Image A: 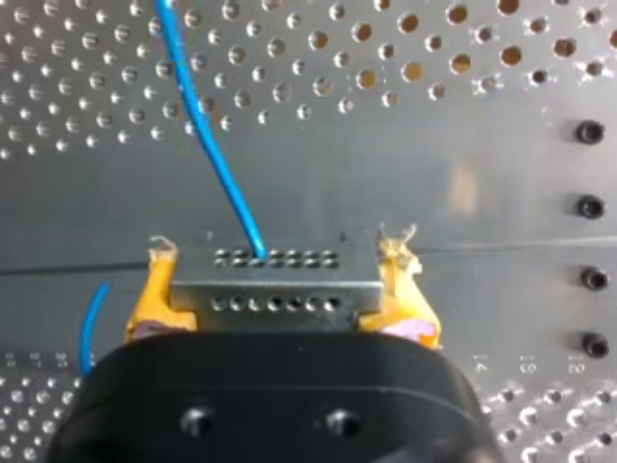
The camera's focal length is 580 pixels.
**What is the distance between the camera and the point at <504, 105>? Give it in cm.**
25.9

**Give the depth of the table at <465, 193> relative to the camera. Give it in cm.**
26.9

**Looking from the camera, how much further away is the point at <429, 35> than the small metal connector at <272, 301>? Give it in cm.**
13.9

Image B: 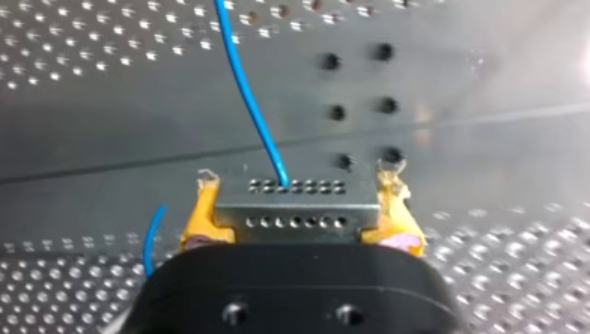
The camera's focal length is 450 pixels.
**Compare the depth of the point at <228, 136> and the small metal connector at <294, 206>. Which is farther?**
point at <228, 136>

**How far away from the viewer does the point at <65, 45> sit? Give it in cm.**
32.7

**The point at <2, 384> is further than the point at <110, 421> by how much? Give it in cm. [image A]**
28.9

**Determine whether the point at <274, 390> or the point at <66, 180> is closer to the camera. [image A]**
point at <274, 390>

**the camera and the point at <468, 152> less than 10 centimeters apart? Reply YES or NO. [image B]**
NO

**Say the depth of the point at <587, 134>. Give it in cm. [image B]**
25.2

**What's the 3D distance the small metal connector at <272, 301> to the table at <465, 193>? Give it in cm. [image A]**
16.9

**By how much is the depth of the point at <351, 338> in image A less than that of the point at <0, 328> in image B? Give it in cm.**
31.3

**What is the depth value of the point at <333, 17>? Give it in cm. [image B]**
27.5

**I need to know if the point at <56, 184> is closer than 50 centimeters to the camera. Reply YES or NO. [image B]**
YES

